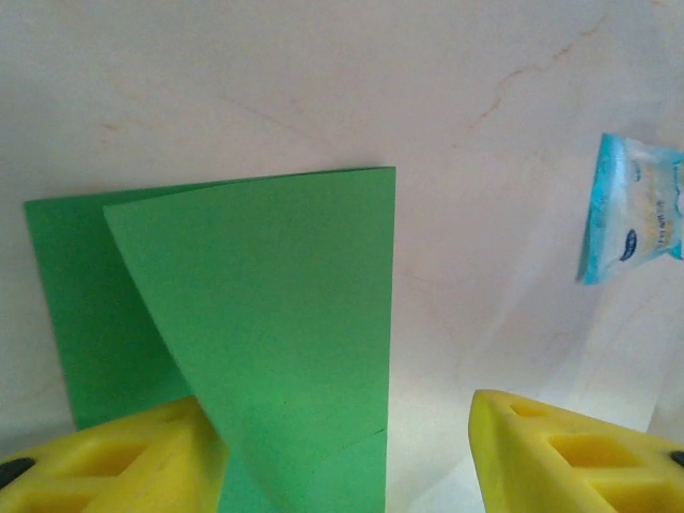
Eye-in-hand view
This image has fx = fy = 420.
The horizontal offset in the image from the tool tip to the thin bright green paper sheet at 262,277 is 0.9 in left.
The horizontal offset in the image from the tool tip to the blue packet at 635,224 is 7.7 in right.
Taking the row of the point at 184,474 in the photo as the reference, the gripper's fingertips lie above it.
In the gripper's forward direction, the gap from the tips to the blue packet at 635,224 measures 7.7 in.
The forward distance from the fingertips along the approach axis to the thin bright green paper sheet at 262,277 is 1.1 in.
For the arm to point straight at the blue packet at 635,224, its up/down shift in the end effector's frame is 1.2 in down.
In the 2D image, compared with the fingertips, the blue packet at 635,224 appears higher.
